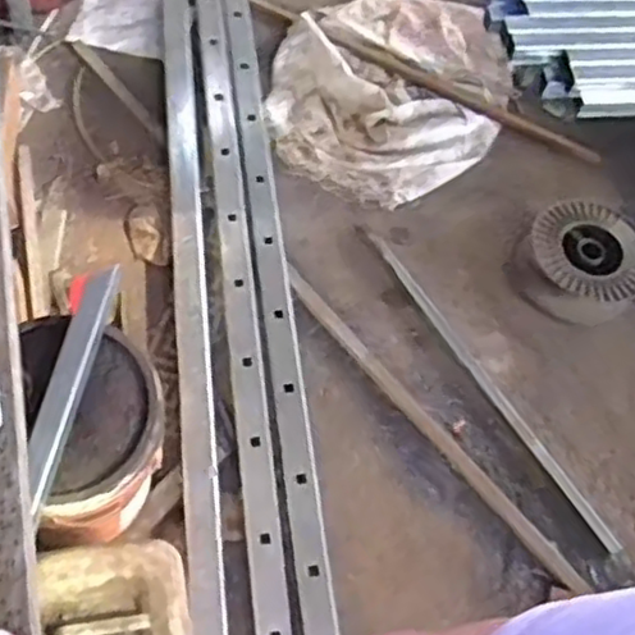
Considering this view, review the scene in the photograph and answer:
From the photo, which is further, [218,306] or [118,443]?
[218,306]

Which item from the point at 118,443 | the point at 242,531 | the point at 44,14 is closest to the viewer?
the point at 118,443

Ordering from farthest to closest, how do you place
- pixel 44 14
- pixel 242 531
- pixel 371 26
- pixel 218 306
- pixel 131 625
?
1. pixel 371 26
2. pixel 44 14
3. pixel 218 306
4. pixel 242 531
5. pixel 131 625

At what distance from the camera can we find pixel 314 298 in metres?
1.634

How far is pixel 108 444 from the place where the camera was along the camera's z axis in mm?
1126

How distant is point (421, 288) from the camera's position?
1.700m

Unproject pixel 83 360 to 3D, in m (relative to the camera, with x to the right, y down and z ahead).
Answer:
(-0.325, 0.060, 1.128)

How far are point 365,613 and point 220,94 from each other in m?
1.096

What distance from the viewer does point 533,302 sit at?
1.723 meters

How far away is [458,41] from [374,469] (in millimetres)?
1090

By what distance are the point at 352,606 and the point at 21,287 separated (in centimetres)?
81.2

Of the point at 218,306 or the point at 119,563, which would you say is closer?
the point at 119,563

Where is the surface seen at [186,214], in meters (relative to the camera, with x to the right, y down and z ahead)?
(-0.263, -0.206, 1.637)

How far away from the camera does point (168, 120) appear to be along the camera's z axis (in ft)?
5.824

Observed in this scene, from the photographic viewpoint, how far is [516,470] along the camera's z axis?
5.139 ft

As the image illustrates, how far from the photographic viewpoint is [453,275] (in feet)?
5.613

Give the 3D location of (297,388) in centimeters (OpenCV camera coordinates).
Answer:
(-3.9, 13.1, 153.7)

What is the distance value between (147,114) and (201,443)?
74.9cm

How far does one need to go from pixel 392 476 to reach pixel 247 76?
93.1cm

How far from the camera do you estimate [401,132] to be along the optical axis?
6.139ft

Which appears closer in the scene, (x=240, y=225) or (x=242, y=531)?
(x=242, y=531)

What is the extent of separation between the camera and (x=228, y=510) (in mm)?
1423

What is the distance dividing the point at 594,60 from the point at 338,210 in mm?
717
